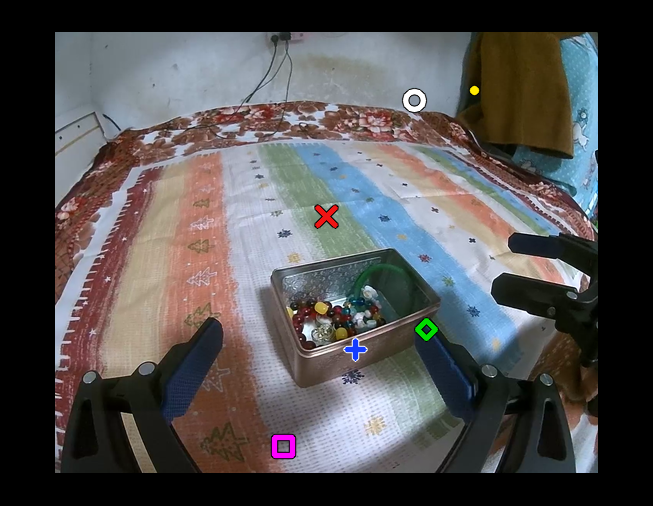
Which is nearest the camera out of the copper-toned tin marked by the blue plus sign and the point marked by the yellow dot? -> The copper-toned tin marked by the blue plus sign
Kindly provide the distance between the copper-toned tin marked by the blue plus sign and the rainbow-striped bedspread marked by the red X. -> Roughly 284 mm
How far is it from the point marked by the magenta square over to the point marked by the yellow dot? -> Roughly 1821 mm
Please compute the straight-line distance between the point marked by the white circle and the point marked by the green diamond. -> Roughly 1511 mm
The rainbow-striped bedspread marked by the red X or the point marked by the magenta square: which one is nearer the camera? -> The point marked by the magenta square
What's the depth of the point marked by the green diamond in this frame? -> Roughly 99 mm
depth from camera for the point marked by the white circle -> Roughly 1156 mm
